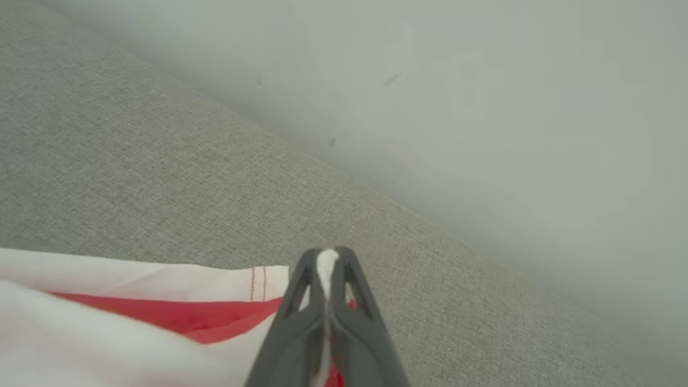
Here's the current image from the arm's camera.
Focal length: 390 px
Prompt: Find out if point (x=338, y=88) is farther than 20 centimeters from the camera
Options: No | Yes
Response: Yes

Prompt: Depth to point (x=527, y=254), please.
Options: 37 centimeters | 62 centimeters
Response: 37 centimeters

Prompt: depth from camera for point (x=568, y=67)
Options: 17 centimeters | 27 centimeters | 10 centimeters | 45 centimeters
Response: 27 centimeters

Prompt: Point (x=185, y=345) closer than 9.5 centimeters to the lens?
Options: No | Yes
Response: No

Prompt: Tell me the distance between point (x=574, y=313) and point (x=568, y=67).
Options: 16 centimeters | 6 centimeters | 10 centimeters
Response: 16 centimeters

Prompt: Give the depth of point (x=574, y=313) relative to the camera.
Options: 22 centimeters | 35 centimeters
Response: 22 centimeters

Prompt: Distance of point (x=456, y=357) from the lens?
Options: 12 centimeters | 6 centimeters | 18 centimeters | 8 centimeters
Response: 18 centimeters

